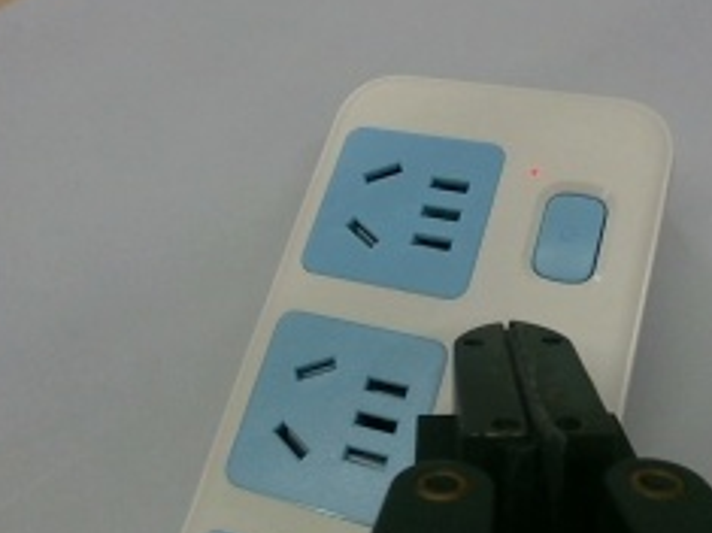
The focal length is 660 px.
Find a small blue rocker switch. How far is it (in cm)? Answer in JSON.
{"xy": [568, 240], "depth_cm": 12.1}
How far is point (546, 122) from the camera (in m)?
0.13
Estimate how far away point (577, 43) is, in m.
0.17
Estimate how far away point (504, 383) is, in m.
0.09
